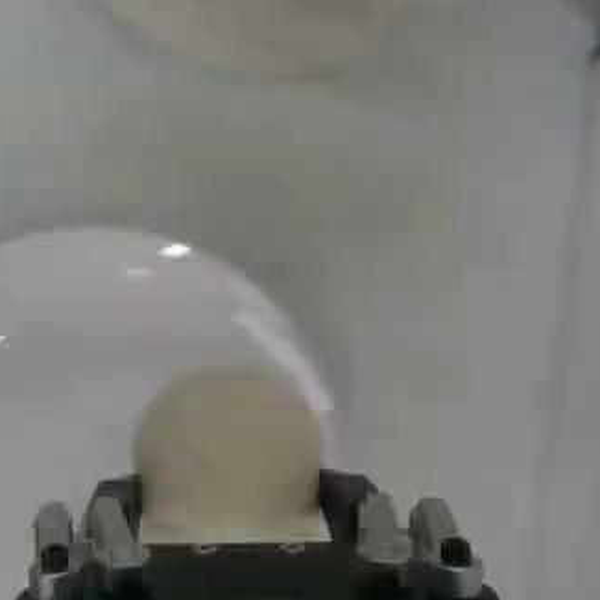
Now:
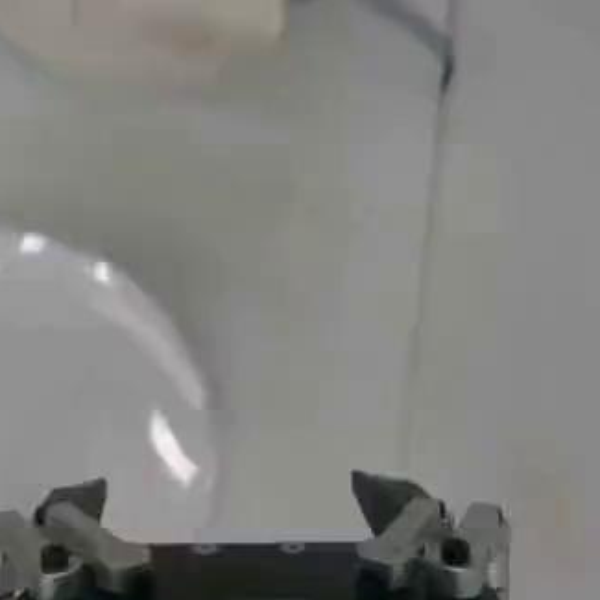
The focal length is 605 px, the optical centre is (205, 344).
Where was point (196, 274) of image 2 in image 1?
[329, 276]
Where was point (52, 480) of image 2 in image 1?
[175, 501]
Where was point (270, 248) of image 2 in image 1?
[408, 247]
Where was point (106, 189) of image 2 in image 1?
[233, 183]
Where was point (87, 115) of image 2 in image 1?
[215, 103]
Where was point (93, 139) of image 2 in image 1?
[220, 129]
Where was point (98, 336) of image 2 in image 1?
[226, 344]
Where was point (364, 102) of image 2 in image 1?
[512, 84]
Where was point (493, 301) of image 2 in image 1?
out of view
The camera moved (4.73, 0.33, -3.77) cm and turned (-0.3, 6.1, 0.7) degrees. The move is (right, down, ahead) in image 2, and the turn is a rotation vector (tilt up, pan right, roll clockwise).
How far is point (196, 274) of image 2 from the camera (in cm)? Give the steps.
Match in image 1: (329, 276)
Lens distortion: small
Corrected for the turn = (329, 276) rotated by (0.3, -6.1, -0.7) degrees = (262, 273)
Parallax in x = 262 - 196 = 66 px
Pixels from centre = 262 - 205 = 57 px
Depth = (focal length · move right - pixels from centre · move ahead) / parallax = (605 · 4.73 - 57 · (-3.77)) / 66 = (2861.65 - (-214.89)) / 66 = 3076.54 / 66 = 46.6 cm
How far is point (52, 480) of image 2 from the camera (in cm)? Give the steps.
Match in image 1: (175, 501)
Lens distortion: small
Corrected for the turn = (175, 501) rotated by (0.3, -6.1, -0.7) degrees = (112, 500)
Parallax in x = 112 - 52 = 60 px
Pixels from centre = 112 - 205 = -93 px
Depth = (focal length · move right - pixels from centre · move ahead) / parallax = (605 · 4.73 - (-93) · (-3.77)) / 60 = (2861.65 - 350.61) / 60 = 2511.04 / 60 = 41.9 cm
